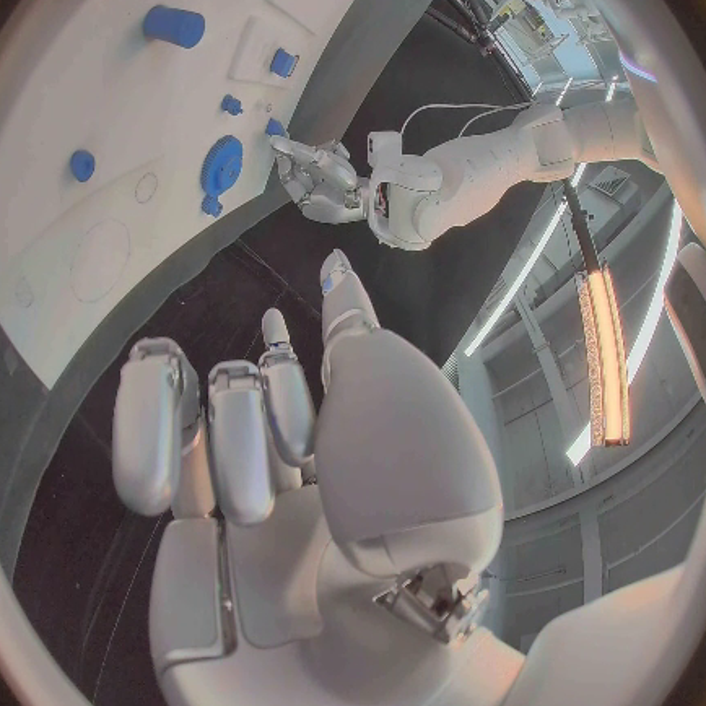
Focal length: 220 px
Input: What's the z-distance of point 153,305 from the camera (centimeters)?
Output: 21.6 centimeters
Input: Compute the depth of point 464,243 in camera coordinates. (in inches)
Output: 41.4 inches
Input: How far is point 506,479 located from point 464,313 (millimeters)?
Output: 1992 millimeters
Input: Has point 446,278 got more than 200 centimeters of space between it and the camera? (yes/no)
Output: No
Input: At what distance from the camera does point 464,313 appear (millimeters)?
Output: 1230 millimeters
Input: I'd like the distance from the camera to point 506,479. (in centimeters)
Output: 208.5 centimeters
